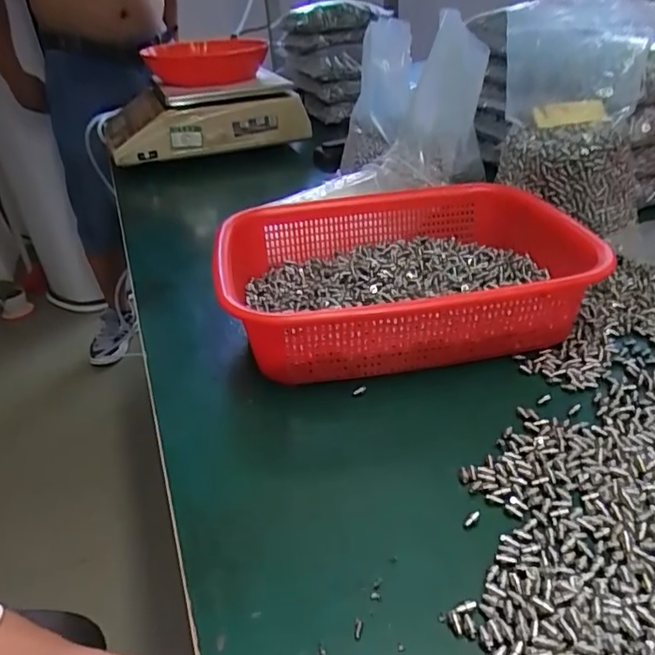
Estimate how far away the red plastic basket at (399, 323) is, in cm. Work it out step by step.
Edges: (217, 300), (614, 255)
True size ≈ 33.8 cm
Size in the image = √((614 - 217)² + (300 - 255)²) = 400 px
Focal length ≈ 530 px
Depth = focal length · true size / size in the image = 530 · 33.8 / 400 = 44.8 cm
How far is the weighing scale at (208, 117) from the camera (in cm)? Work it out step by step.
Edges: (104, 132), (303, 104)
True size ≈ 40.3 cm
Size in the image = √((303 - 104)² + (132 - 104)²) = 201 px
Depth = focal length · true size / size in the image = 530 · 40.3 / 201 = 106.3 cm
